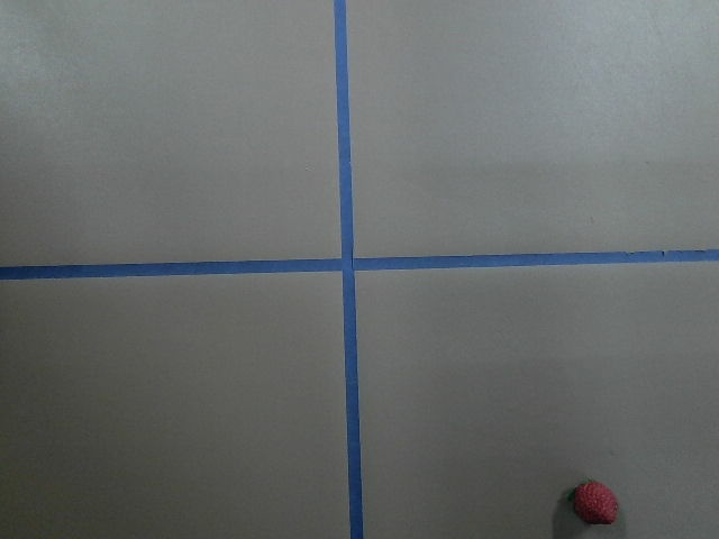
Q1. What is the depth value of the spot at pixel x=249, y=99, in inches? Round it. Don't use digits.
A1. Seventeen inches.

Q2. What is the depth value of the spot at pixel x=51, y=25, in inches? Round it. Don't use digits.
A2. Seventeen inches.

Q3. What is the depth value of the spot at pixel x=124, y=98, in inches? Round it. Don't use digits.
A3. Seventeen inches.

Q4. What is the depth value of the spot at pixel x=64, y=210, in inches? Round it. Don't use digits.
A4. Sixteen inches.

Q5. What is the depth value of the spot at pixel x=245, y=279, in inches? Round it. Don't use digits.
A5. Sixteen inches.

Q6. What is the depth value of the spot at pixel x=82, y=42, in inches? Round it. Don't use digits.
A6. Seventeen inches.

Q7. I want to know how far the spot at pixel x=245, y=279 is from the spot at pixel x=124, y=98. Report lengths in inches. Round it. Don't use digits.
A7. Seven inches.

Q8. From this vantage point, how far off is the spot at pixel x=281, y=292, in inches? Round it. Don't use digits.
A8. Sixteen inches.

